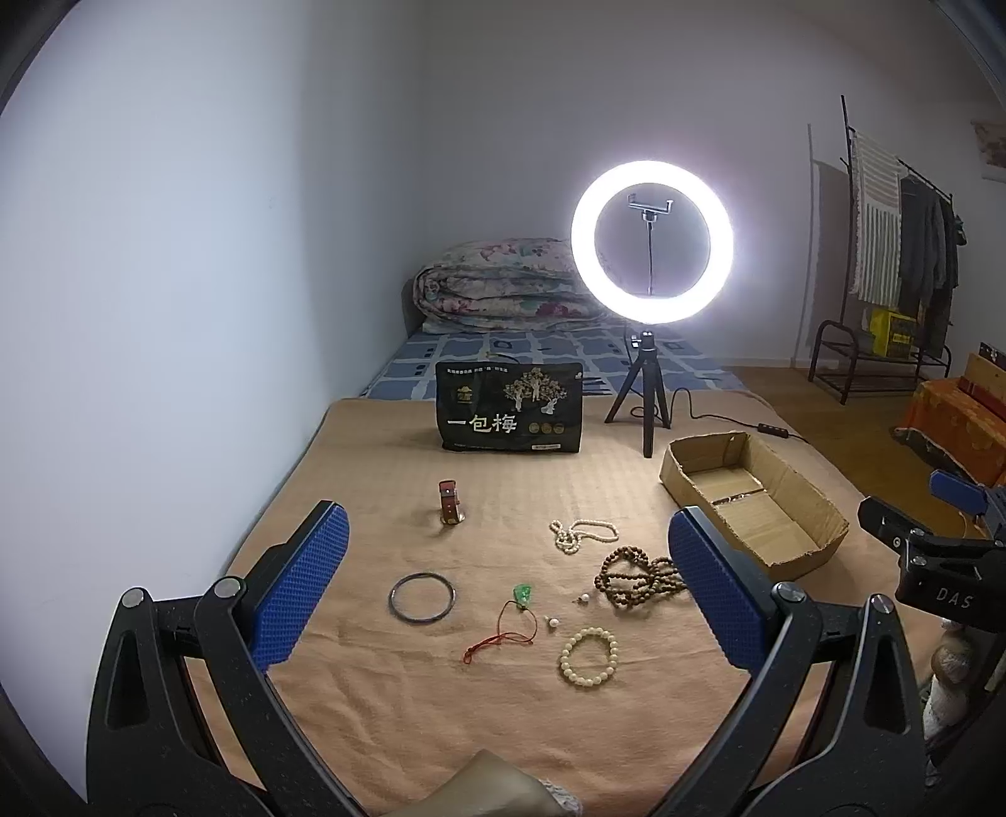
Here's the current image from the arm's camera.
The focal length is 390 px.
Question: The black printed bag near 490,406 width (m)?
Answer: 0.14 metres

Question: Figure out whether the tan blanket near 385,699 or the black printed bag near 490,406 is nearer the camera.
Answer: the tan blanket

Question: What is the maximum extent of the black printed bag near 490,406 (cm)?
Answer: 23 centimetres

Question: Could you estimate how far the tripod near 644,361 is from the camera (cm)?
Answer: 62 centimetres

